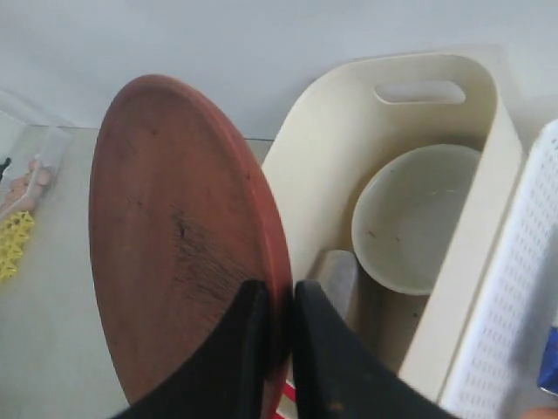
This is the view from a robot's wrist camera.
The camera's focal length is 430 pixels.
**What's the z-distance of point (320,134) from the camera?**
38.8 centimetres

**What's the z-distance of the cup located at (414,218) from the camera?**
40.6 centimetres

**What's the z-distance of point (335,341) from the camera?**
8.5 centimetres

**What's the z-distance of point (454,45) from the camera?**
28.1 centimetres

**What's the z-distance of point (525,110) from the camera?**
30.1 centimetres

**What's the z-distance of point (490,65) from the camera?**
28.3 centimetres

